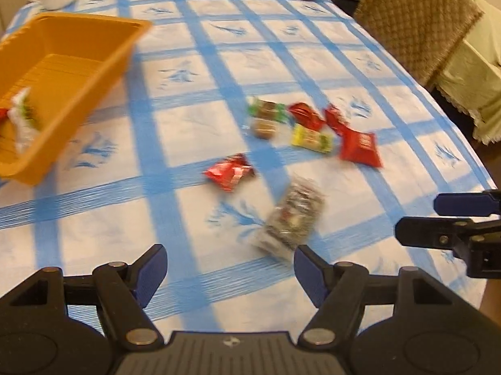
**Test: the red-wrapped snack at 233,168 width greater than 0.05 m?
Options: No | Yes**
No

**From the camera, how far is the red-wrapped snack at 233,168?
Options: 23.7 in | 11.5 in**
11.5 in

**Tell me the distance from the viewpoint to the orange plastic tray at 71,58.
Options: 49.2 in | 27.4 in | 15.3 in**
15.3 in

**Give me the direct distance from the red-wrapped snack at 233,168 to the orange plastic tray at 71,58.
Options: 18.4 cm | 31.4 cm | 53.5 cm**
31.4 cm

